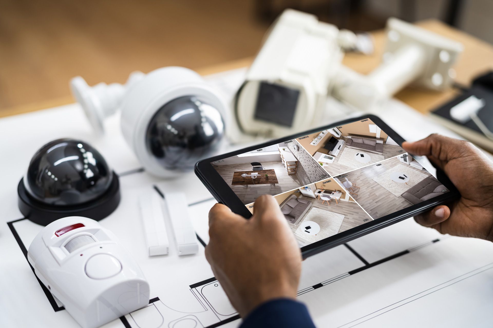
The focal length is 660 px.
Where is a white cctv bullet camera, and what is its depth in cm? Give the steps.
Location: (323, 74)
Edges: (236, 94), (461, 44)
Span in the image = sqrt((461 - 236)^2 + (94 - 44)^2) = 230 px
Physical span: about 30.0 cm
Depth = focal length * physical span / span in the image = 660 * 30.0 / 230 = 86.1 cm
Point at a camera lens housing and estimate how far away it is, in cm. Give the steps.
Location: (67, 184)
Edges: (17, 188), (117, 178)
Span in the image = sqrt((117 - 17)^2 + (188 - 178)^2) = 100 px
Physical span: about 10.2 cm
Depth = focal length * physical span / span in the image = 660 * 10.2 / 100 = 67.3 cm
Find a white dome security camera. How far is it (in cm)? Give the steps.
Location: (159, 115)
Edges: (72, 90), (223, 134)
Span in the image = sqrt((223 - 72)^2 + (134 - 90)^2) = 157 px
Physical span: about 17.1 cm
Depth = focal length * physical span / span in the image = 660 * 17.1 / 157 = 71.9 cm
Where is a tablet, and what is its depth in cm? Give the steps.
Location: (329, 182)
Edges: (199, 178), (451, 184)
Span in the image = sqrt((451 - 199)^2 + (184 - 178)^2) = 252 px
Physical span: about 24.2 cm
Depth = focal length * physical span / span in the image = 660 * 24.2 / 252 = 63.4 cm
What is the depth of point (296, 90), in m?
0.79
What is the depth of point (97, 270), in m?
0.57
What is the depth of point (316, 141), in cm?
66.9
